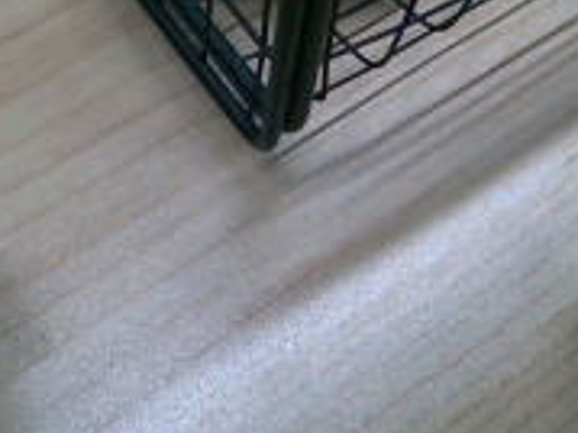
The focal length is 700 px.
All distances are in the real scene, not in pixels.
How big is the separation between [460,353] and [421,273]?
0.013 m

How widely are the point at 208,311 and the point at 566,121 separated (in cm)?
6.7

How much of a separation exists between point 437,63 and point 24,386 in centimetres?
8.4

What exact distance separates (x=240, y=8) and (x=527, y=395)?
78 millimetres

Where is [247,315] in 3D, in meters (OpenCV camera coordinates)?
(-0.006, 0.014, 0.101)

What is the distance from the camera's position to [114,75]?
115 mm

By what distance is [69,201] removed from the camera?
0.345ft

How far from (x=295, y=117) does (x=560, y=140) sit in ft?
0.155

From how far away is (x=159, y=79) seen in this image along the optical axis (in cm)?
11.6

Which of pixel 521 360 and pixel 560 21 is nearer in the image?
pixel 521 360

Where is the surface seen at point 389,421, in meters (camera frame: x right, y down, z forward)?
(0.013, 0.027, 0.097)

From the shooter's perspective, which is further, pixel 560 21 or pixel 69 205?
pixel 560 21

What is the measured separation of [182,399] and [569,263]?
6.0 centimetres

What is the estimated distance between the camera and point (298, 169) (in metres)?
0.111

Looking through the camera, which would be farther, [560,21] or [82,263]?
[560,21]

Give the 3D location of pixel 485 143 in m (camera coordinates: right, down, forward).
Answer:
(0.031, -0.012, 0.116)

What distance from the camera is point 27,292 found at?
0.324 ft

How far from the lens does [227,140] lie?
0.368 feet

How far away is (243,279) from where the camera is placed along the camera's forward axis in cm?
10.3

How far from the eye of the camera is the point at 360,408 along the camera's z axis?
0.318 ft

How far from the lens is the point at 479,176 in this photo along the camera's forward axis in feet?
0.373
